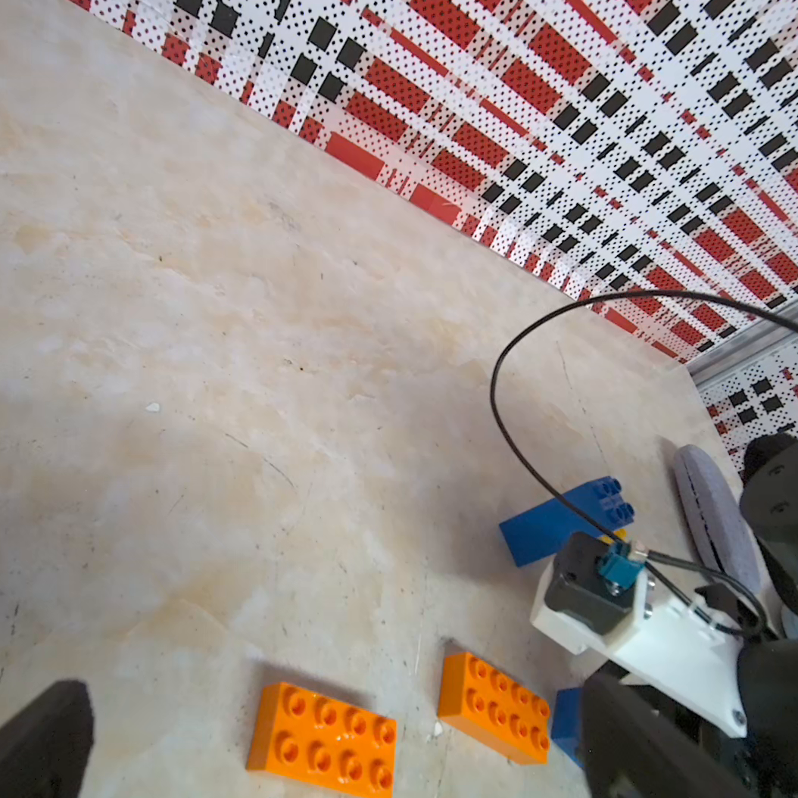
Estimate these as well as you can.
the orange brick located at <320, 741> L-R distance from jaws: Left 0.5 cm.
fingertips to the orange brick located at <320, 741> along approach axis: 7.3 cm.
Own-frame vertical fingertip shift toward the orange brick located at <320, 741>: Down.
